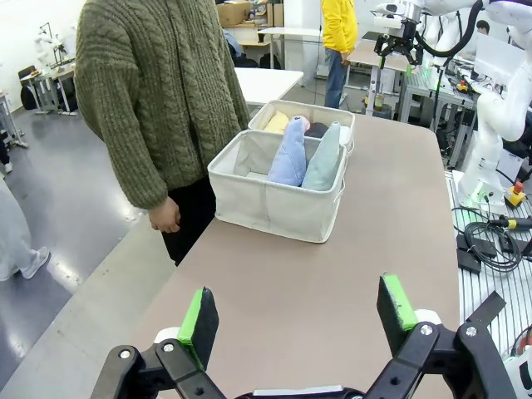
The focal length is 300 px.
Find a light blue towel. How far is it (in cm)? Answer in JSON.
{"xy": [288, 166], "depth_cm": 66.4}
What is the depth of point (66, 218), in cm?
205.3
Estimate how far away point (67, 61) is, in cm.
387.1
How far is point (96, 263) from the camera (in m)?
1.714
